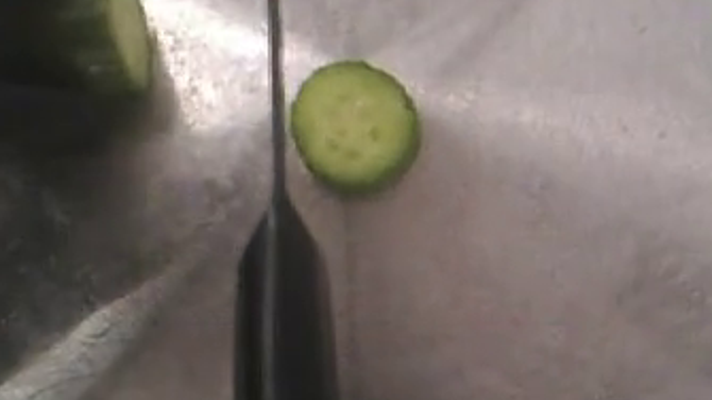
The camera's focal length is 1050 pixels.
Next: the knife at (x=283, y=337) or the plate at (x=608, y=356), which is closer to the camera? knife
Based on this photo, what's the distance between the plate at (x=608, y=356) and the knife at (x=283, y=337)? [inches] 5.1
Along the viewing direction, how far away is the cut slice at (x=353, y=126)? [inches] 8.9
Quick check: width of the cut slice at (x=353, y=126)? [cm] 2.7
